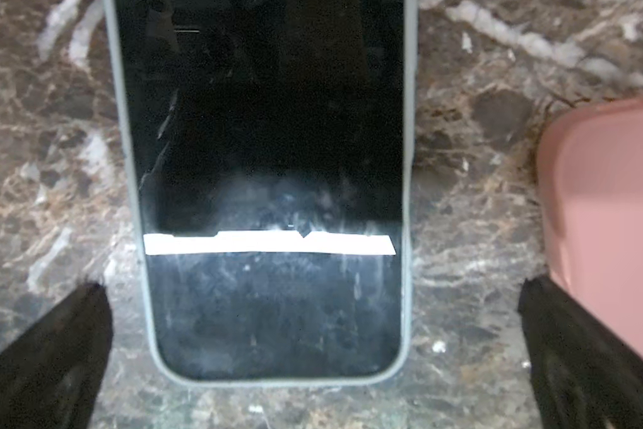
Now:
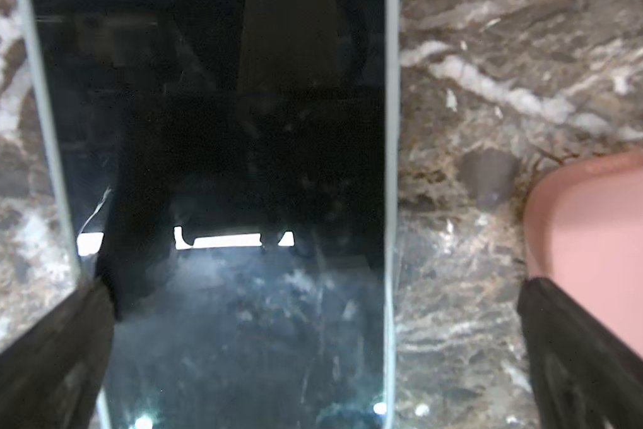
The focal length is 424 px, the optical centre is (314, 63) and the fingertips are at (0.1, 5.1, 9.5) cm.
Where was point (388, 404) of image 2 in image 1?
[405, 338]
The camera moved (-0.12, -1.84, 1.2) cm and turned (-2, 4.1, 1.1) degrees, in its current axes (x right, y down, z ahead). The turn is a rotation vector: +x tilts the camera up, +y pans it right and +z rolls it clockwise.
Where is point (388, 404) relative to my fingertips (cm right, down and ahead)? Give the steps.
Match in image 1: (405, 338)
Lens distortion: small
Corrected for the turn = (405, 338) rotated by (2, -4.1, -1.1) degrees = (377, 313)
Parallax in y = 313 - 404 = -91 px
Pixels from centre = 313 - 63 = 250 px
Depth = (focal length · move down - pixels from centre · move ahead) / parallax = (424 · (-1.84) - 250 · 1.2) / (-91) = (-780.16 - 300) / (-91) = -1080.16 / (-91) = 11.9 cm
Right of the camera ≈ 2.1 cm
Down from the camera ≈ 8.9 cm
From the fingertips = (right, down, depth) - fingertips = (2.1, 8.9, 11.9) - (0.1, 5.1, 9.5) = (2.0, 3.8, 2.4) cm
If I closed now, would that point be between the fingertips? no
